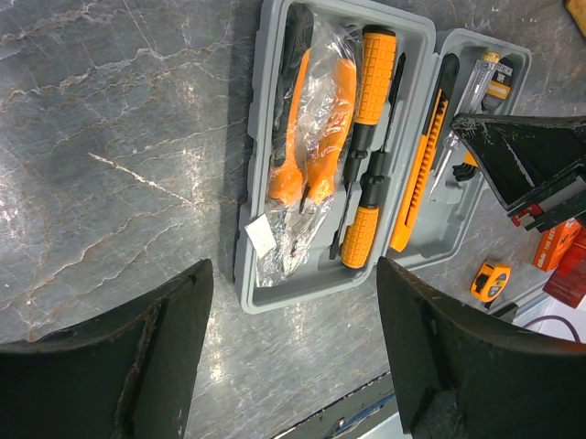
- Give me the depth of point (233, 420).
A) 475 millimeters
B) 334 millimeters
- B
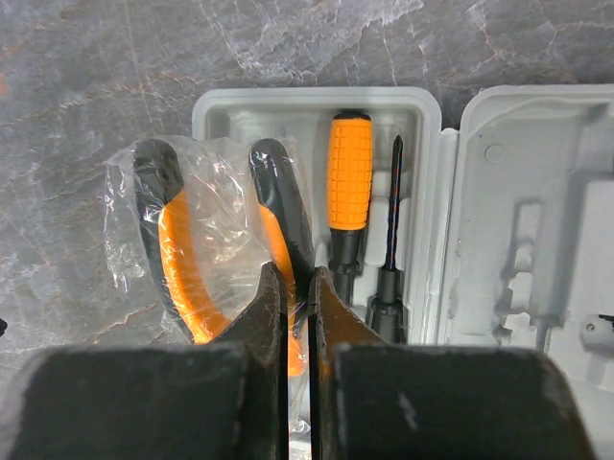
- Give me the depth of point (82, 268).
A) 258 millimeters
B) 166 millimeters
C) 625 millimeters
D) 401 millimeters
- A
